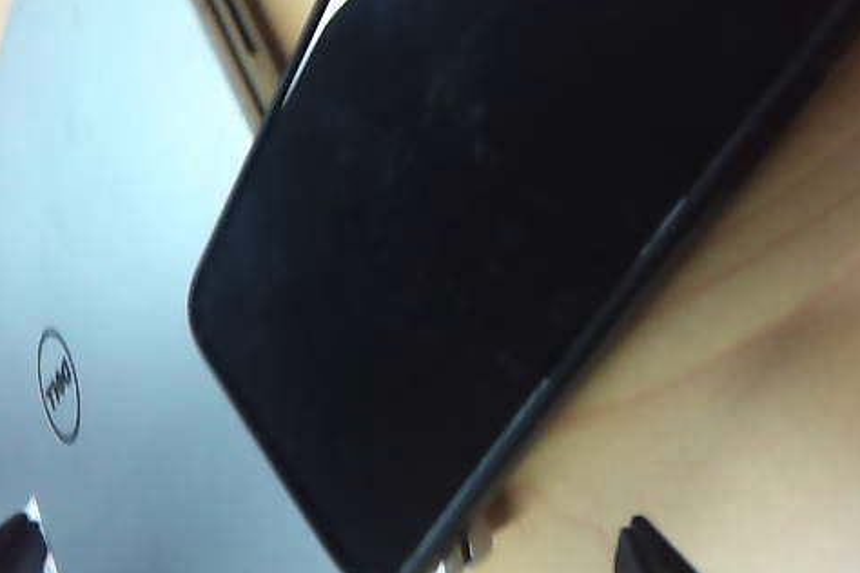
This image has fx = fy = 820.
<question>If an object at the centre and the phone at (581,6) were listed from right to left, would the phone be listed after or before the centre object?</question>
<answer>Before</answer>
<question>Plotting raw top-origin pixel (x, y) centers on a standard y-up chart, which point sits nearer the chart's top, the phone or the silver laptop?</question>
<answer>The silver laptop</answer>
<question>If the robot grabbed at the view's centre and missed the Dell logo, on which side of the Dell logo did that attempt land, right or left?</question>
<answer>Right</answer>
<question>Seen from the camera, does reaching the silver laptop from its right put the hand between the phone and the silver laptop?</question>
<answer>Yes</answer>
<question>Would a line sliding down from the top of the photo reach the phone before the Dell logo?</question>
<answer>Yes</answer>
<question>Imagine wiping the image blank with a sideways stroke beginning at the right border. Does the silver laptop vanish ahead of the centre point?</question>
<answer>No</answer>
